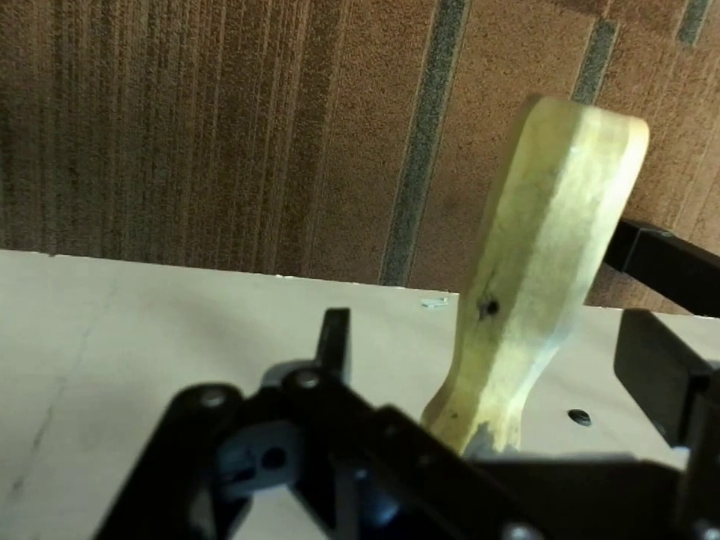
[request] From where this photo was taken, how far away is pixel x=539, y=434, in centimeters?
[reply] It's roughly 30.9 centimeters from the lens.
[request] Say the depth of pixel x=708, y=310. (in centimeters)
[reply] Approximately 102.7 centimeters.
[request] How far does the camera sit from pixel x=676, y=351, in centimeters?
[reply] Looks like 12.9 centimeters.
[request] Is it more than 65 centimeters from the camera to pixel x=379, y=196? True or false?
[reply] true
